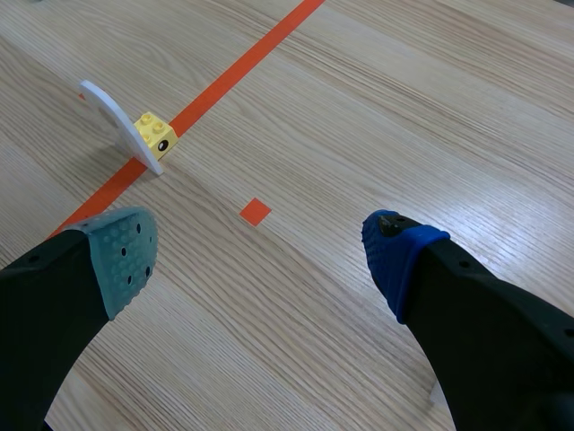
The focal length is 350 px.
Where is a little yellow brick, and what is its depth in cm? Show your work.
Position in the image: (156, 132)
Opposite edges: (144, 114), (168, 149)
Apparent size = sqrt((168 - 144)**2 + (149 - 114)**2) = 42 px
Physical size ~ 3.7 cm
Distance = focal length * physical size / apparent size = 350 * 3.7 / 42 = 30.8 cm
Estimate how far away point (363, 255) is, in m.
0.278
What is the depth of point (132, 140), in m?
0.278
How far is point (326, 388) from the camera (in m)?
0.243
